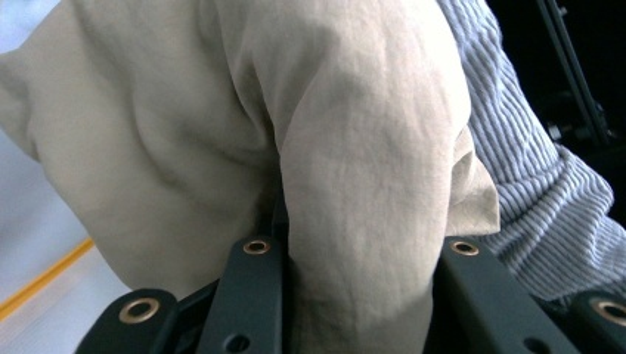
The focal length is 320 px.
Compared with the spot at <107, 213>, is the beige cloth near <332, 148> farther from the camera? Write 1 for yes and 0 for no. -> 0
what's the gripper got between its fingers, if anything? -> it's got a piece of beige cloth bunched up between its fingers.
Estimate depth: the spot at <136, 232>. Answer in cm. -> 10.8 cm from the camera.
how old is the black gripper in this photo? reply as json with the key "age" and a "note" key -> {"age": null, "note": "can't tell the gripper's age from a photo"}
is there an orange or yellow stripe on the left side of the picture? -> yes, there's an orange-yellow stripe on the white surface at the left.
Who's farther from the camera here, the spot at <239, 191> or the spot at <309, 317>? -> The spot at <239, 191> lies farther out.
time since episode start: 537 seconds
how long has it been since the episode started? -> 537 seconds
